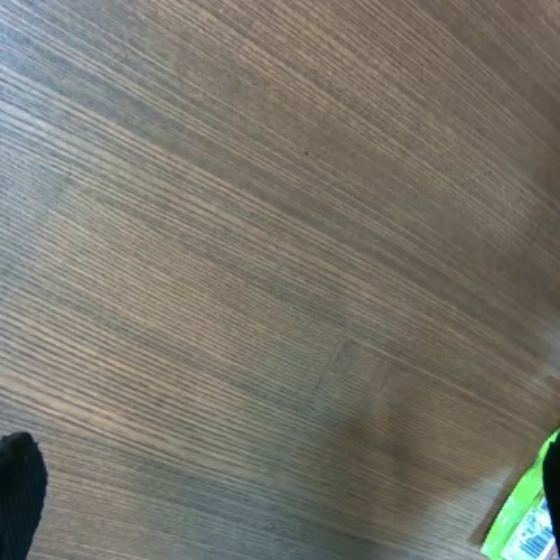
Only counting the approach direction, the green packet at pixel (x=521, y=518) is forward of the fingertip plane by 16 cm.
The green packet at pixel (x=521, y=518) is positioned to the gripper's right.
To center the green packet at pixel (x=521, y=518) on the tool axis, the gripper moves 15 cm to the right and 22 cm down.
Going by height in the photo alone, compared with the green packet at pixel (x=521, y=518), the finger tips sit higher.
